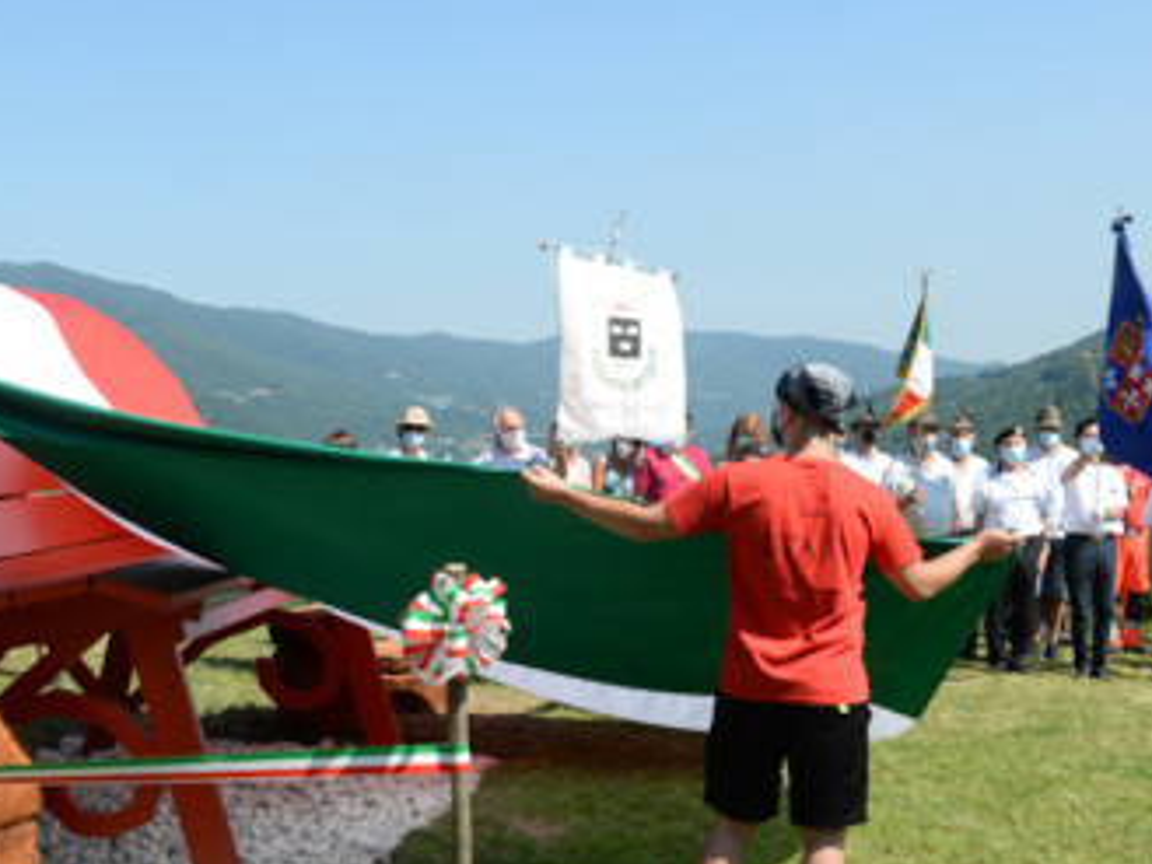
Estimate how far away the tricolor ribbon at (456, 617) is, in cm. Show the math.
Edge pixels: (453, 563), (453, 682)
True size ≈ 26.2 cm
Size in the image = 682 − 563 = 119 px
Focal length ≈ 1500 px
Depth = focal length × true size ÷ size in the image = 1500 × 26.2 ÷ 119 = 330.3 cm
